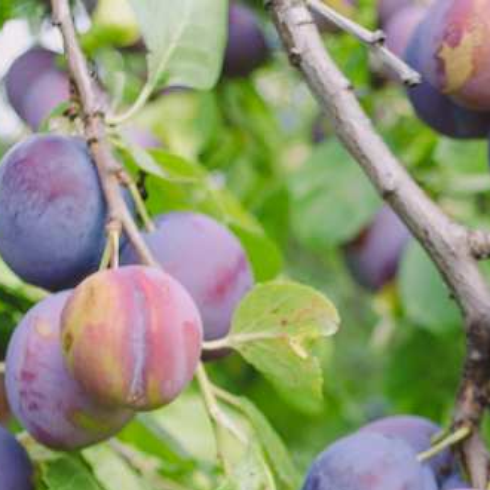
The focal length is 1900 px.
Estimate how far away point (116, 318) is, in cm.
48.4
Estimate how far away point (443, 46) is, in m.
0.577
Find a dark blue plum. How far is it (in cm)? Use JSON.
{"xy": [48, 211], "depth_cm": 52.2}
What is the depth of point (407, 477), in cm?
52.6
